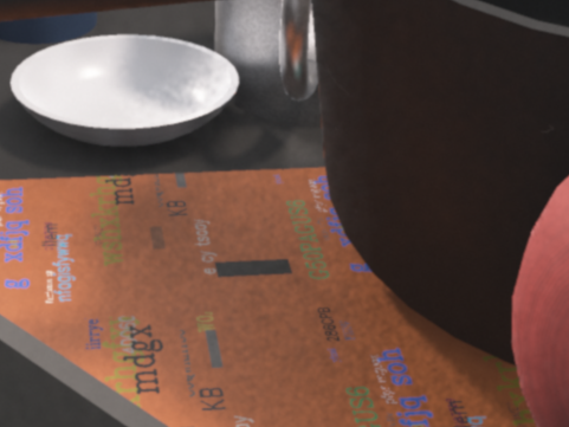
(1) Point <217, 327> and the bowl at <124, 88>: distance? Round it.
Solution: 0.19 metres
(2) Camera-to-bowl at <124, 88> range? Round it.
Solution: 0.59 metres
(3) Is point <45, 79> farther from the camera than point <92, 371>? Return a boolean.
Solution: true
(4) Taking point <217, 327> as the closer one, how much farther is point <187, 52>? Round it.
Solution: 0.17 metres
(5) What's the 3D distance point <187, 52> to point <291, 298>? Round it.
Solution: 0.18 metres
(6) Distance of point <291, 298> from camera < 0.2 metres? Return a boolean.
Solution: false
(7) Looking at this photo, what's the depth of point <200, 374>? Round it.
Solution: 0.40 metres
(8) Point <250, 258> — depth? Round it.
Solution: 0.46 metres
